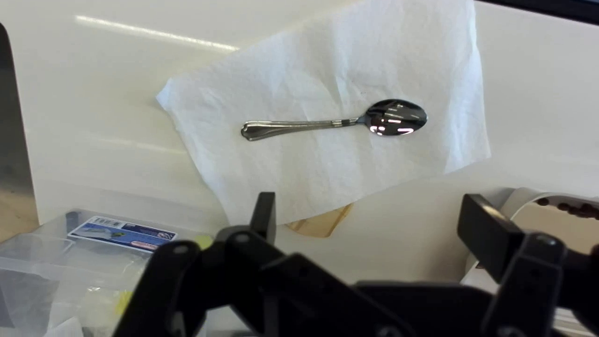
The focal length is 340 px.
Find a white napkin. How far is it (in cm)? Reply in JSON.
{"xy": [390, 48], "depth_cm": 29.5}
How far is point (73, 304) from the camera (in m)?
0.384
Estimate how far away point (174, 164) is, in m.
0.347
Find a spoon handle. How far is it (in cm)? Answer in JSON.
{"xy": [259, 129], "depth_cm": 32.9}
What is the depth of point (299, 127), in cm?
32.7
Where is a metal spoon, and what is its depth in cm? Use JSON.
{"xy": [394, 117], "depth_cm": 30.5}
